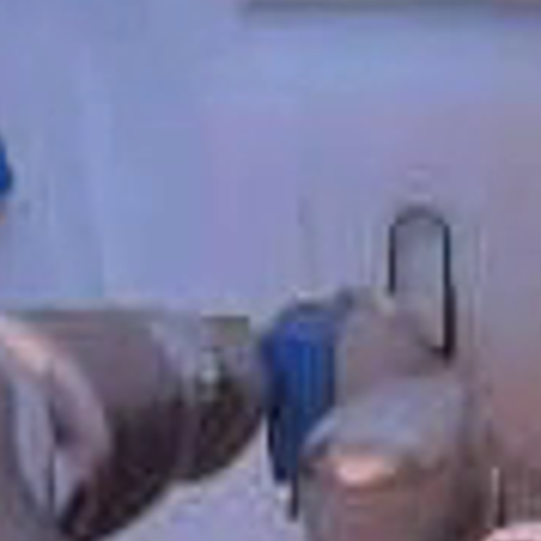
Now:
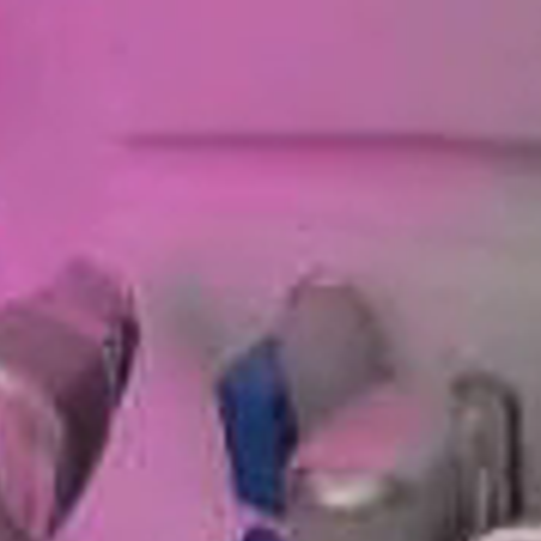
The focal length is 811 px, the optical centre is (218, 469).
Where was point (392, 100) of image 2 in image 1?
out of view
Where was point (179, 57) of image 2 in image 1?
out of view
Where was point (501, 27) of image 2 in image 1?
out of view
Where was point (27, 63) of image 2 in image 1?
out of view
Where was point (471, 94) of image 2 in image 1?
out of view
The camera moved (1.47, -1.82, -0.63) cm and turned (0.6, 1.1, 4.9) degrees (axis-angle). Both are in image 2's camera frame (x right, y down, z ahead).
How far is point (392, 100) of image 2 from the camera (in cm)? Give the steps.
Match in image 1: out of view, so can't triangulate
Depth ≈ 10.6 cm
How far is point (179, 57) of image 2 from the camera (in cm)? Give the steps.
Match in image 1: out of view, so can't triangulate
Depth ≈ 13.0 cm
